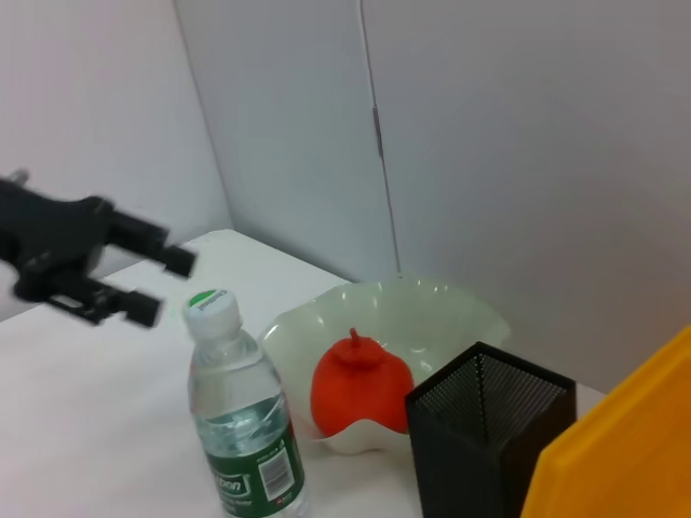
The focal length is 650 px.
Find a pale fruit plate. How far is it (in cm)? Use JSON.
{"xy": [425, 321], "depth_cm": 60.3}
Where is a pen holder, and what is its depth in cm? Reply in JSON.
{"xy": [483, 418], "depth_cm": 44.8}
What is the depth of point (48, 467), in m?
0.56
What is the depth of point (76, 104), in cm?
82.4
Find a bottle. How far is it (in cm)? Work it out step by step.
Location: (239, 407)
Edges: (195, 419), (284, 397)
Size in the image = √((284 − 195)² + (419 − 397)²) = 92 px
Actual size ≈ 5.7 cm
Depth = focal length × actual size ÷ size in the image = 650 × 5.7 ÷ 92 = 40.3 cm
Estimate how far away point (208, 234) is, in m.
0.96
